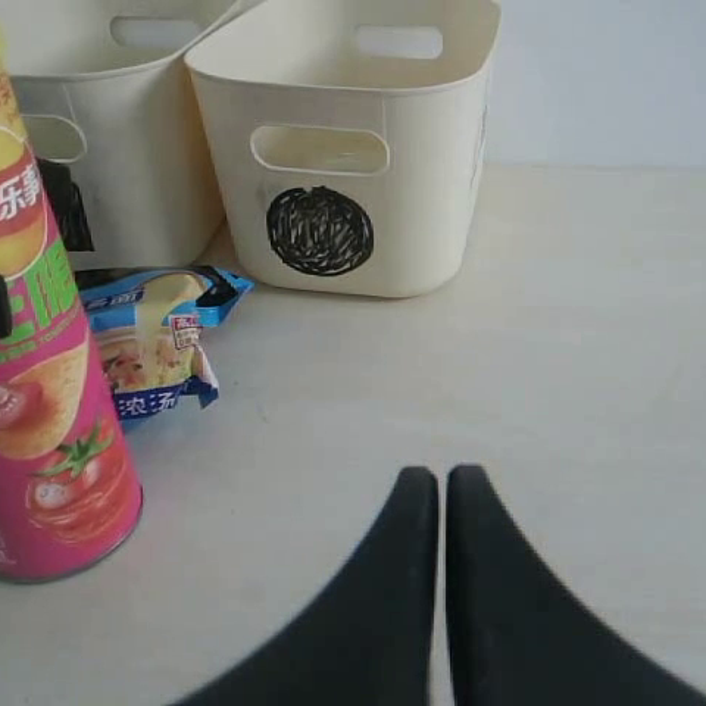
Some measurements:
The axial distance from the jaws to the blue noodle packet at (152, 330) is 0.229 metres.
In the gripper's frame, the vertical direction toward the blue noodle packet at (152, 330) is down.
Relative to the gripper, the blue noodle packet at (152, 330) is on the left.
